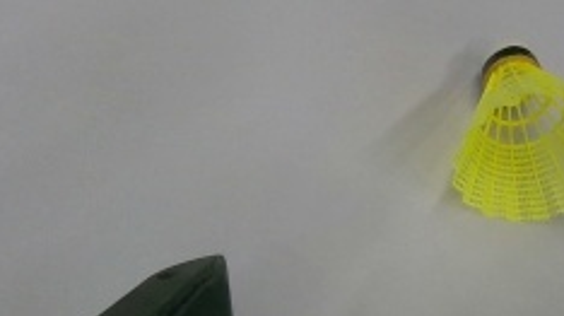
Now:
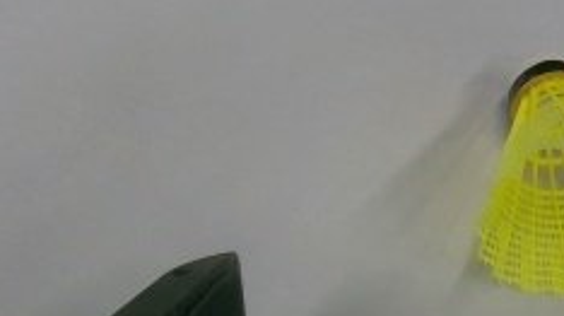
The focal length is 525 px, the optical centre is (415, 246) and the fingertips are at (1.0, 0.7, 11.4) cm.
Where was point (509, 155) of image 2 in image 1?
[479, 116]
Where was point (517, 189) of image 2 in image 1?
[483, 141]
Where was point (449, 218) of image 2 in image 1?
[432, 159]
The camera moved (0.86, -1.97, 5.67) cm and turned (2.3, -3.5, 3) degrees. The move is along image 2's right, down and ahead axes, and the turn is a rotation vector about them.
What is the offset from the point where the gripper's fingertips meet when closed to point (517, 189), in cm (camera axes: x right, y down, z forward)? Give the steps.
Same point in image 1: (483, 141)
Lens distortion: small
With the camera's turn undone = (483, 141) rotated by (-2.3, 3.5, -3) degrees = (510, 158)
Parallax in y = 158 - 189 = -31 px
Pixels from centre = 158 - 246 = -88 px
Depth = (focal length * move down - pixels from centre * move ahead) / parallax = (525 * (-1.97) - (-88) * 5.67) / (-31) = (-1034.25 - (-498.96)) / (-31) = -535.29 / (-31) = 17.3 cm
Right of the camera = (x - centre x) * depth / focal length = (517 - 415) * 17.3 / 525 = 3.4 cm
Down from the camera = (y - centre y) * depth / focal length = (189 - 246) * 17.3 / 525 = -1.9 cm
Offset = (right, down, depth) - fingertips = (3.4, -1.9, 17.3) - (1.0, 0.7, 11.4) = (2.4, -2.6, 5.9) cm
Between the fingers? no
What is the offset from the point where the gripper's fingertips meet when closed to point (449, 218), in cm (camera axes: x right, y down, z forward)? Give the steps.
Same point in image 1: (432, 159)
Lens distortion: small
With the camera's turn undone = (432, 159) rotated by (-2.3, 3.5, -3) degrees = (460, 179)
Parallax in y = 179 - 218 = -39 px
Pixels from centre = 179 - 246 = -67 px
Depth = (focal length * move down - pixels from centre * move ahead) / parallax = (525 * (-1.97) - (-67) * 5.67) / (-39) = (-1034.25 - (-379.89)) / (-39) = -654.36 / (-39) = 16.8 cm
Right of the camera = (x - centre x) * depth / focal length = (449 - 415) * 16.8 / 525 = 1.1 cm
Down from the camera = (y - centre y) * depth / focal length = (218 - 246) * 16.8 / 525 = -0.9 cm
Offset = (right, down, depth) - fingertips = (1.1, -0.9, 16.8) - (1.0, 0.7, 11.4) = (0.1, -1.6, 5.4) cm
Between the fingers? no
